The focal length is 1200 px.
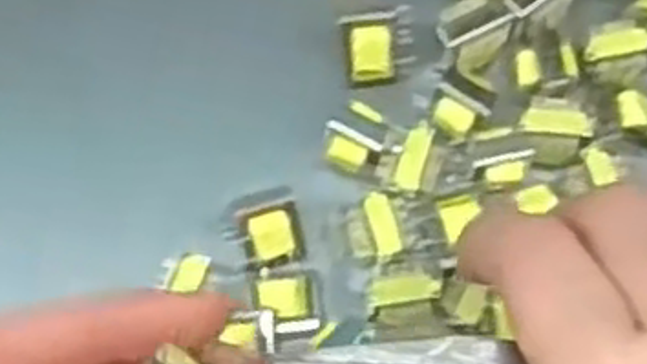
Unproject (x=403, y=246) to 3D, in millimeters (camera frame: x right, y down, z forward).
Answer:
(20, 16, 308)

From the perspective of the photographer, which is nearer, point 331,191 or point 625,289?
point 625,289

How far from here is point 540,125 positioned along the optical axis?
0.320 metres

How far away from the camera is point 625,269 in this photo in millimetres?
227

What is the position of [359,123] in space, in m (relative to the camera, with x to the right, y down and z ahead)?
(0.009, -0.015, 0.315)

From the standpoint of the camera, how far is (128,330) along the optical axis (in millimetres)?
229

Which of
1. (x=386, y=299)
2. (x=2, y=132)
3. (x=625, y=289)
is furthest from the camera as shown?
(x=2, y=132)

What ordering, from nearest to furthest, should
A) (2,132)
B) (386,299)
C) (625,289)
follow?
(625,289) < (386,299) < (2,132)

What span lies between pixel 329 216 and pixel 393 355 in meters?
0.105

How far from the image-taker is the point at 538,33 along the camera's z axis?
32.4cm

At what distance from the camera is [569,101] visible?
1.058ft

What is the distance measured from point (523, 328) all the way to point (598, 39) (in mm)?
126

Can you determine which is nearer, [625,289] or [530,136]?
[625,289]

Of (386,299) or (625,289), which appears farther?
(386,299)

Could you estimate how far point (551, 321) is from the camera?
0.223 m

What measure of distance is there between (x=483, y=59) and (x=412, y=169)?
0.040 meters

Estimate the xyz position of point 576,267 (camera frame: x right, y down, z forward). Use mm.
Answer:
(48, 16, 229)

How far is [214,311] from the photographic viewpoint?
23.1 centimetres

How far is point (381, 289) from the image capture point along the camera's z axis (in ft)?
1.003

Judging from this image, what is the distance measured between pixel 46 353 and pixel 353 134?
11.2 centimetres

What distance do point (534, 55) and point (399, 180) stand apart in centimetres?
5.1

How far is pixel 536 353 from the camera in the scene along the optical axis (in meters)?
0.223

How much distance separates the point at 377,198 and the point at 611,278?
0.096 meters
